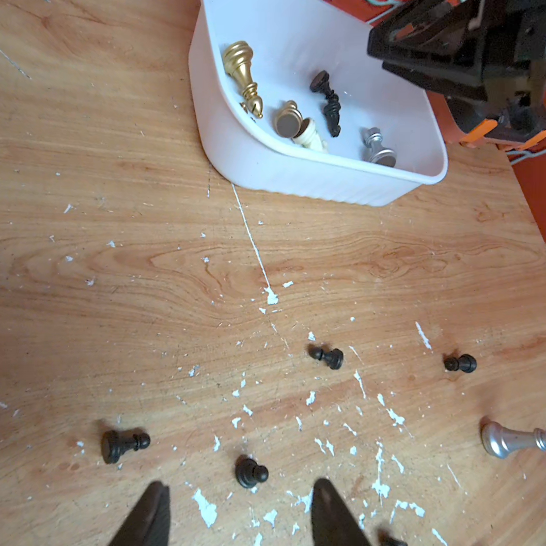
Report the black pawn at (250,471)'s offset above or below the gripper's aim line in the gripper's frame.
Down by 3.6 in.
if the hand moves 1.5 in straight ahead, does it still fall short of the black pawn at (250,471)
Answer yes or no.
Yes.
